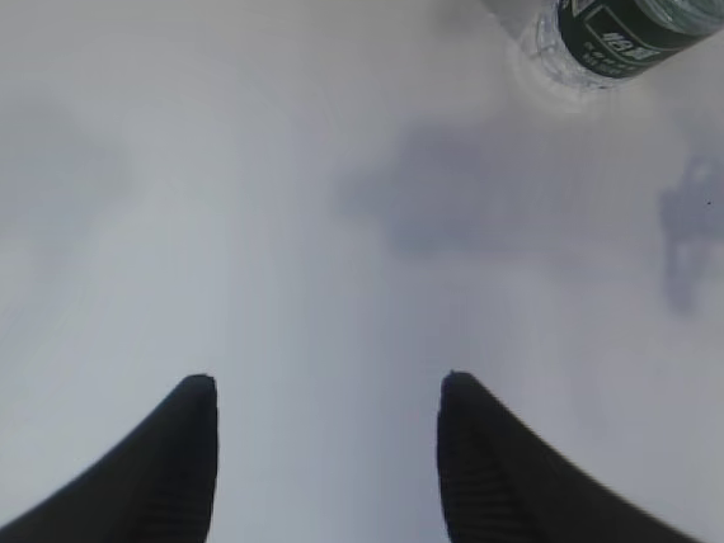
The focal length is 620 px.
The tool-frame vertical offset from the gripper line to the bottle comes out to 7 cm up.
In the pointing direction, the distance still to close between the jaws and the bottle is 18 cm.
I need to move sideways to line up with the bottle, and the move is 12 cm right.
